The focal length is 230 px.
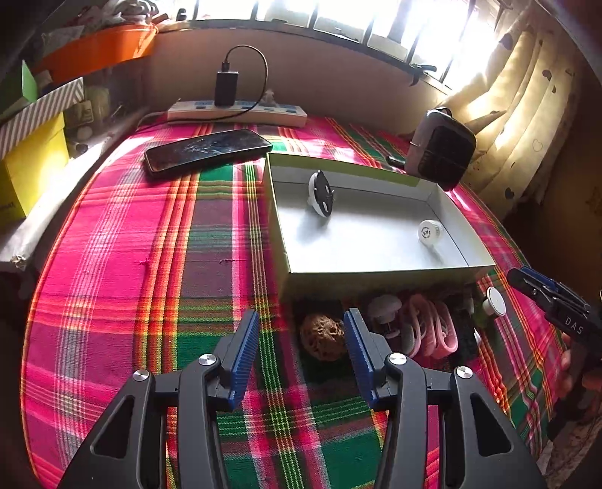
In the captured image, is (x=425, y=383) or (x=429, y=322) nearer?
(x=425, y=383)

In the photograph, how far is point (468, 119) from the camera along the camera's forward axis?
0.445 m

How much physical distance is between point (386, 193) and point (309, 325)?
219 millimetres

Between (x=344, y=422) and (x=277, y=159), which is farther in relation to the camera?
(x=277, y=159)

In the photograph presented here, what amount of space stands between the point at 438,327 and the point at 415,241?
0.370ft

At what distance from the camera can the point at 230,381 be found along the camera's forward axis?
69mm

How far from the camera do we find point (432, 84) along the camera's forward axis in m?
0.454

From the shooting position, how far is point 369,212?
0.246 meters

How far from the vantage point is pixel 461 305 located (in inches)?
6.44

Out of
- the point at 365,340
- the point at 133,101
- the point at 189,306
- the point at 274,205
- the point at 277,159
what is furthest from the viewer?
the point at 133,101

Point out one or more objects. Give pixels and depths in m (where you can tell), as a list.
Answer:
- small clear jar (430,232)
- white-topped green cap (496,302): 0.164 m
- phone (207,150): 0.245 m
- walnut (323,336): 0.119 m
- small heater (440,148): 0.296 m
- shallow white box (376,276): 0.146 m

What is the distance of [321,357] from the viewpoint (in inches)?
4.81

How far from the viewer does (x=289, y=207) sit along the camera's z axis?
0.717 feet

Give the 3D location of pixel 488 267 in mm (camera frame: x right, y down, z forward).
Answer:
(202, 13, 190)

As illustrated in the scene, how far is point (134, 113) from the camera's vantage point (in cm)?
34.3

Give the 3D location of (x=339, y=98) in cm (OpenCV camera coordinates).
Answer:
(9.8, -39.8, 48.6)

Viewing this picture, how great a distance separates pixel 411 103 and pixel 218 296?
2.254 ft

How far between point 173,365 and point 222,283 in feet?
0.218
